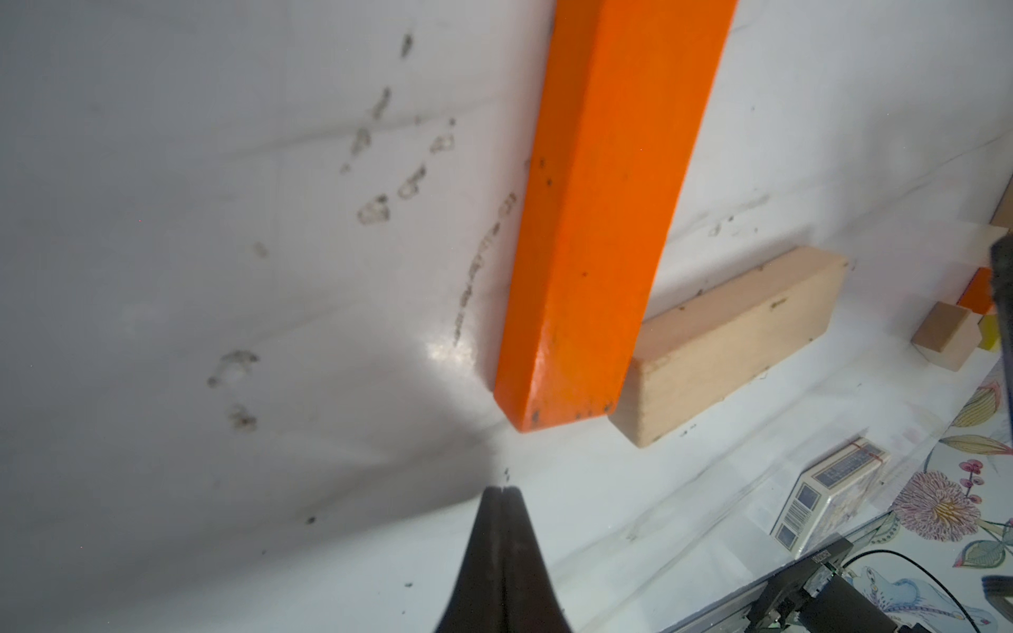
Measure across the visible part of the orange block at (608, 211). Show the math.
Actual span ≈ 3.0 cm
Endpoints: (526, 198), (670, 222)
Span in pixels = sqrt((670 - 526)^2 + (222 - 198)^2) = 146 px
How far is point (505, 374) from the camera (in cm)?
8.1
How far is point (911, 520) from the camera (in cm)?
55.5
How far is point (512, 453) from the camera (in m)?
0.10
